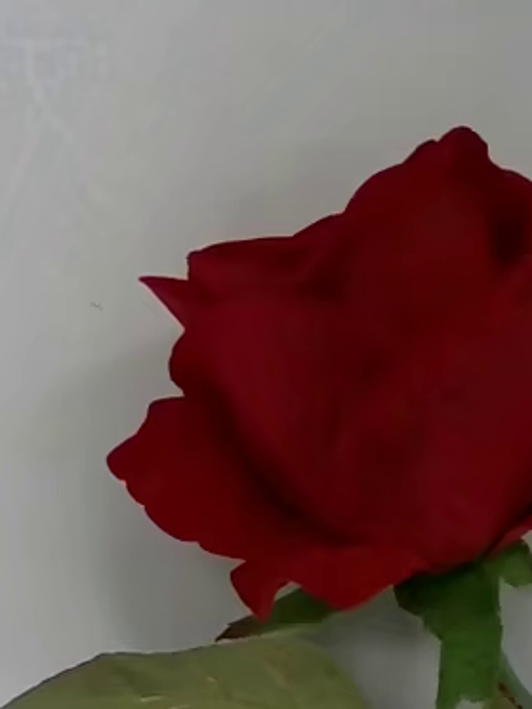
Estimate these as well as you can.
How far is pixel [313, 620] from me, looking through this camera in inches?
5.9 inches.

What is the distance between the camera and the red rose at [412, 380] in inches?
3.9 inches.

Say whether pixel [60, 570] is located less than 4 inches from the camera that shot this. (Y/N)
N.

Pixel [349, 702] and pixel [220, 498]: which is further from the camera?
Pixel [349, 702].

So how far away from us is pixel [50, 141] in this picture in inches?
6.4 inches.

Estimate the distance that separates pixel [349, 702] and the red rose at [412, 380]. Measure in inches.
3.3 inches.

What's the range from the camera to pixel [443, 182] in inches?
3.9 inches.

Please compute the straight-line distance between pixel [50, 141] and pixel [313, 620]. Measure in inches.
4.5 inches.

